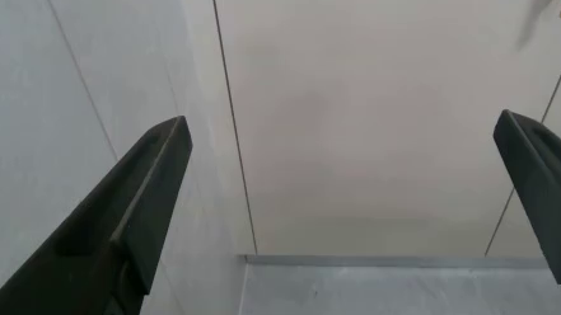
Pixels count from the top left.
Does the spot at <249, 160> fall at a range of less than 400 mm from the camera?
No

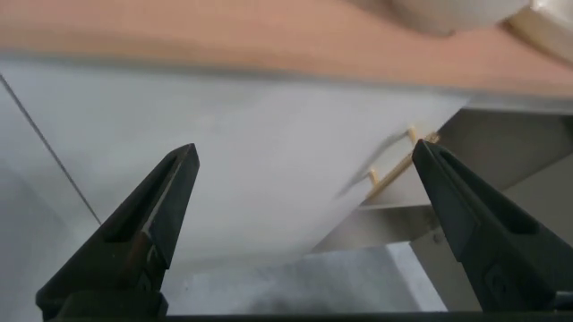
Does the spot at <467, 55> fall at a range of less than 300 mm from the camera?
Yes

